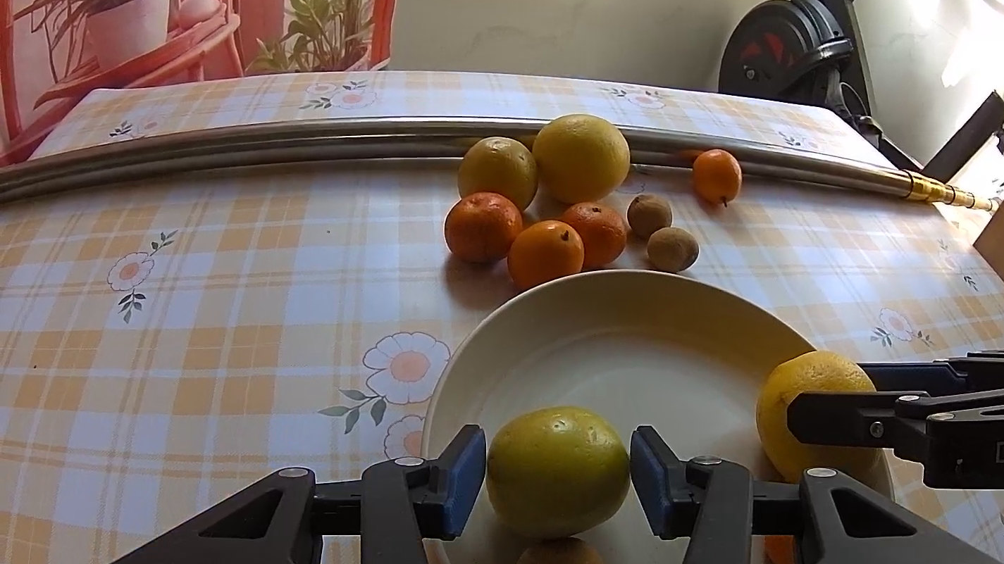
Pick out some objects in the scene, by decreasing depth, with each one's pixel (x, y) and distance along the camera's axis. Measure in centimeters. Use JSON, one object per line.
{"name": "orange tangerine", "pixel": [717, 175], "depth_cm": 34.7}
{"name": "metal rod", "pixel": [394, 137], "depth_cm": 31.1}
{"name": "orange tangerine", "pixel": [602, 232], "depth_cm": 27.4}
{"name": "orange tangerine", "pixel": [482, 227], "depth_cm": 25.5}
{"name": "orange tangerine", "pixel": [547, 251], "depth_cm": 24.6}

